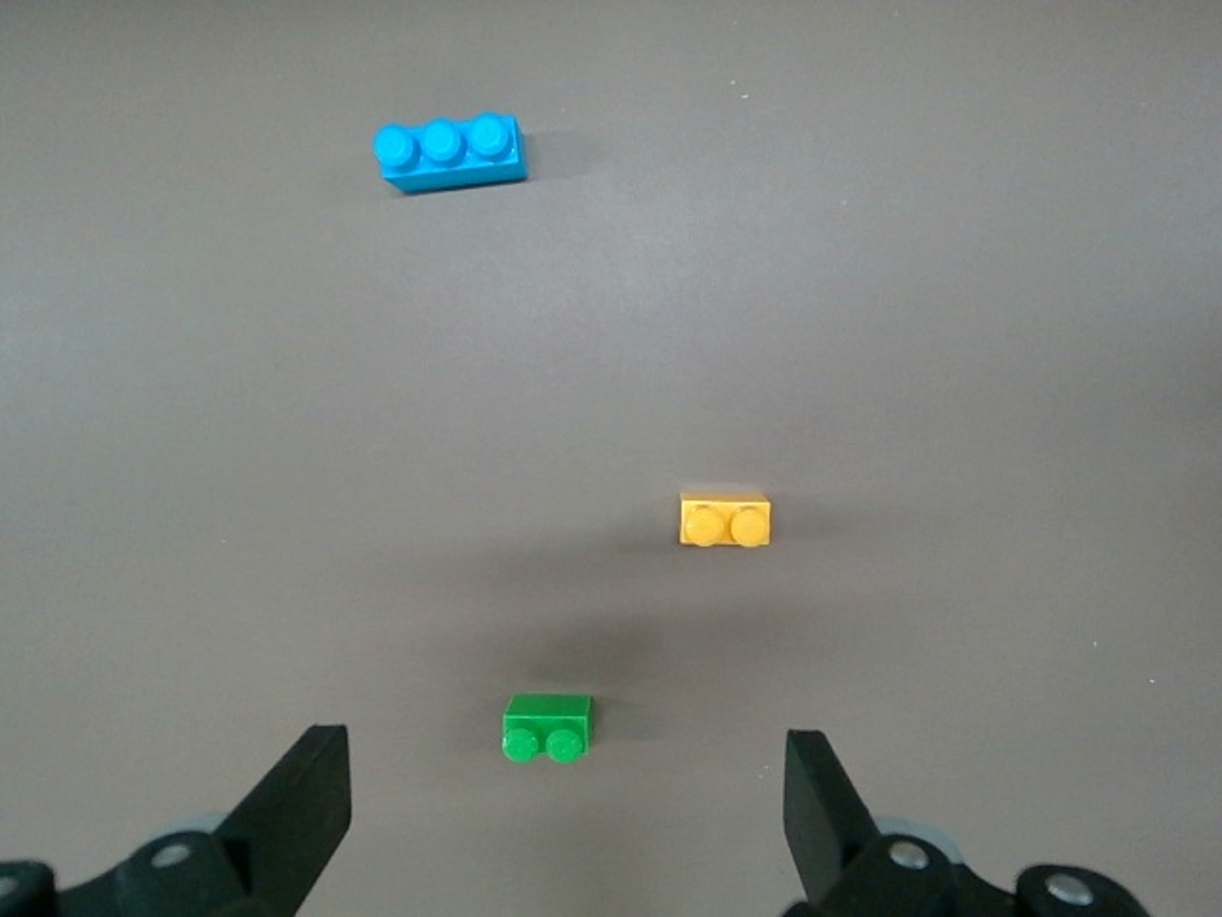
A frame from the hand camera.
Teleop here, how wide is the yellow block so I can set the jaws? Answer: 0.034 m
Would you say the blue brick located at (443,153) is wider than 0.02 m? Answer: yep
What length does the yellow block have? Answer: 0.062 m
